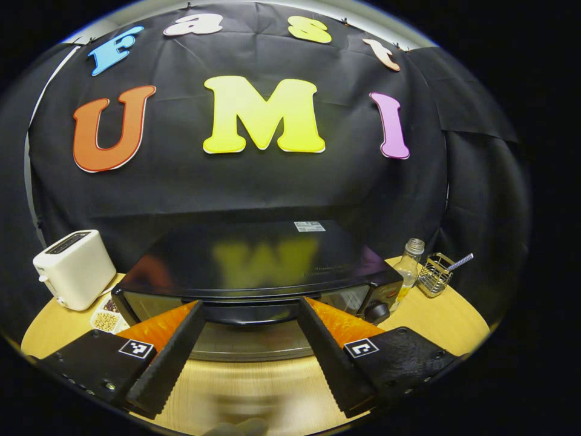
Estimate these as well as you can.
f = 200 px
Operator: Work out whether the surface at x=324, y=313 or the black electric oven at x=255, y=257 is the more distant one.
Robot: the black electric oven at x=255, y=257
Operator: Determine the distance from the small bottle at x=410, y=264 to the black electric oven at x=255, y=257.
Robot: about 27.0 cm
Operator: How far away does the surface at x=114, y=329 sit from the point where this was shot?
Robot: about 18.1 cm
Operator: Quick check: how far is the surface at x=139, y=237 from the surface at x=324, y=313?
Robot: about 52.2 cm
